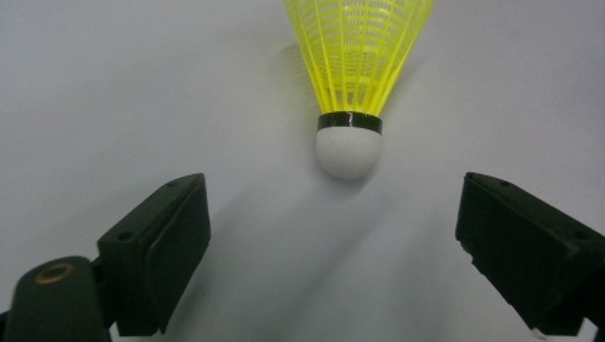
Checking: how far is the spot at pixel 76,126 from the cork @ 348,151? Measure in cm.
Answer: 10.8 cm
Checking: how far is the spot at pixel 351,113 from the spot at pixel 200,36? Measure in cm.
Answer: 9.0 cm
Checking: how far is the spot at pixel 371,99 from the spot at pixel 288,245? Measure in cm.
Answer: 6.6 cm
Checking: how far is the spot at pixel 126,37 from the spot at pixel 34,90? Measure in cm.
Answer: 4.4 cm
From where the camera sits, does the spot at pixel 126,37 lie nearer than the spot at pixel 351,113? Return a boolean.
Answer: false
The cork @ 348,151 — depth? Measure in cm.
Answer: 11.7 cm
